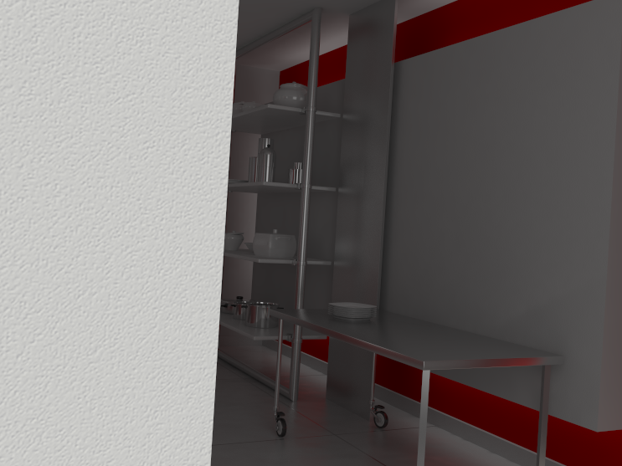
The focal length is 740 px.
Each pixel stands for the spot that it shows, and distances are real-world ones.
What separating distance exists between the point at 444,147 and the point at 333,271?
1349mm

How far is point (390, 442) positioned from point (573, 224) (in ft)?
5.42

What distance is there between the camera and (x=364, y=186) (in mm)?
4693

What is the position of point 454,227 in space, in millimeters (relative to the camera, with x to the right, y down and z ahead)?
(766, -31, 3920)

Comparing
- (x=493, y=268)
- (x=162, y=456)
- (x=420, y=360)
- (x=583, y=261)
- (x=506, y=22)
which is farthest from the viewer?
(x=506, y=22)

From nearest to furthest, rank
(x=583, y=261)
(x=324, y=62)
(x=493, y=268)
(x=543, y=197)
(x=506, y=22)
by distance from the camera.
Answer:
(x=583, y=261), (x=543, y=197), (x=493, y=268), (x=506, y=22), (x=324, y=62)

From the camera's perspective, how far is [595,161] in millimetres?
3054

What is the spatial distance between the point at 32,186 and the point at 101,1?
0.64 ft

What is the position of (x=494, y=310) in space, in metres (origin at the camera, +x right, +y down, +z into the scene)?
(0.90, 0.38, 3.60)

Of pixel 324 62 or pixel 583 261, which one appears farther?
pixel 324 62

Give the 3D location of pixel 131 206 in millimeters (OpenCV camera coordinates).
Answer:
(-183, -27, 765)

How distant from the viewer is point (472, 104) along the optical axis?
12.6 ft

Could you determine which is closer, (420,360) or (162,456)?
(162,456)

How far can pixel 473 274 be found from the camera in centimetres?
376

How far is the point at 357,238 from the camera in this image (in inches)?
186

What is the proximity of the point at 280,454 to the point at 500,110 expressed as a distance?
205cm

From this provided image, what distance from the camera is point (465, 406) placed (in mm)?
4248

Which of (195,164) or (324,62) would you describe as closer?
(195,164)

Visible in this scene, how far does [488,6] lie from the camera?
4.23m

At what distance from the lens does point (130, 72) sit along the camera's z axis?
0.76 metres

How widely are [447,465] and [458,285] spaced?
0.91 metres

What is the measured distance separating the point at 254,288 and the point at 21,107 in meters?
5.86

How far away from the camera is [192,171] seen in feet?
2.59
